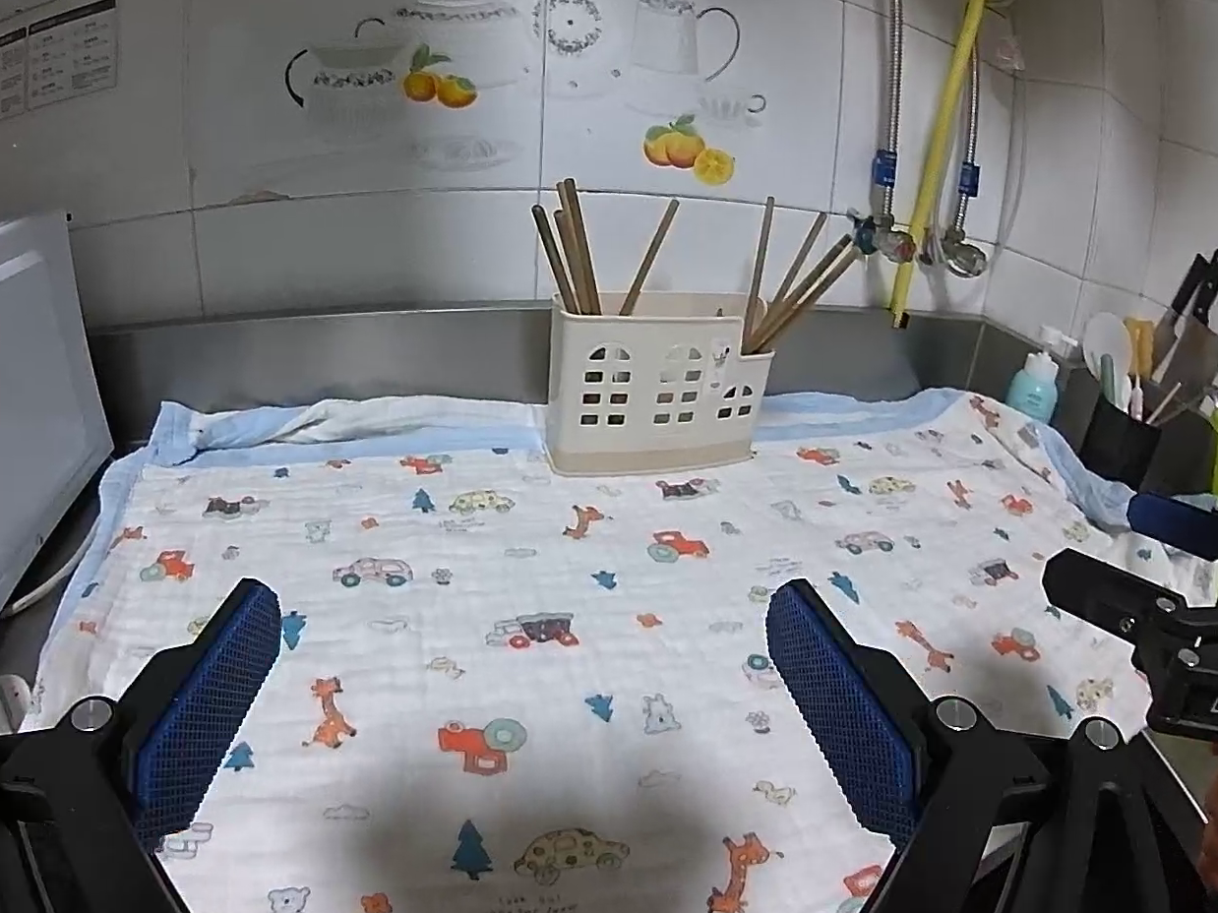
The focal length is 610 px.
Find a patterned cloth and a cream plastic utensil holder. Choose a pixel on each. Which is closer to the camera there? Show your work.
Patterned cloth: pixel (524, 747), depth ≈ 27.7 cm
Cream plastic utensil holder: pixel (655, 392), depth ≈ 48.4 cm
Comparison: 27.7 < 48.4
Closer: patterned cloth
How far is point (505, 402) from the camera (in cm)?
59.0
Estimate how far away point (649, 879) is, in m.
0.21
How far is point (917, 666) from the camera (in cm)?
30.5
